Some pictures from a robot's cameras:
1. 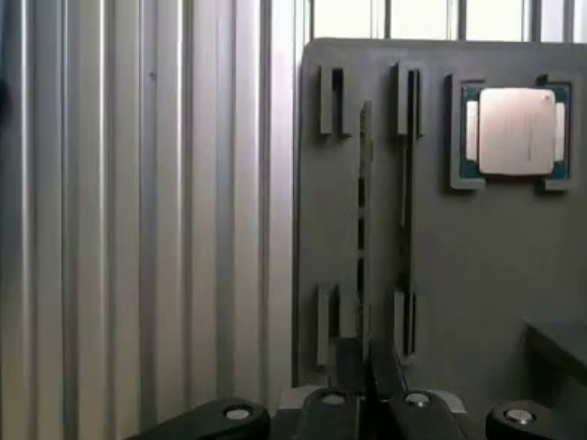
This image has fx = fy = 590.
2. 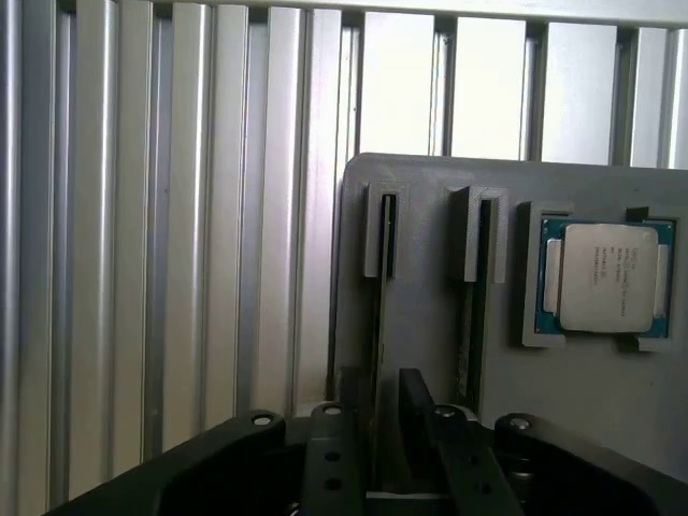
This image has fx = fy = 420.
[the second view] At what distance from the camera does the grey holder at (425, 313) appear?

Roughly 17.6 cm.

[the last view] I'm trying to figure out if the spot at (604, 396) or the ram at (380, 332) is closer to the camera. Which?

Closer: the ram at (380, 332)

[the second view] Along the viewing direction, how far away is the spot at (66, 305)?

Roughly 18.2 cm from the viewpoint.

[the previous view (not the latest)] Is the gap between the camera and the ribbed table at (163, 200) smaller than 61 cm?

Yes

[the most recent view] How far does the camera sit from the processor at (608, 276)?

Roughly 16.2 cm.

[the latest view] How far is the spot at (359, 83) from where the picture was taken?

Roughly 18.2 cm from the viewpoint.

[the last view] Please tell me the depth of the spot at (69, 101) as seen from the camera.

About 18.0 cm.

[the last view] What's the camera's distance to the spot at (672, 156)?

Its depth is about 18.3 cm.

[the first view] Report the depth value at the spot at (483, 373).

Around 30.1 cm.

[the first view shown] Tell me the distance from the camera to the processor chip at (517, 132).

Somewhere near 27.9 cm.

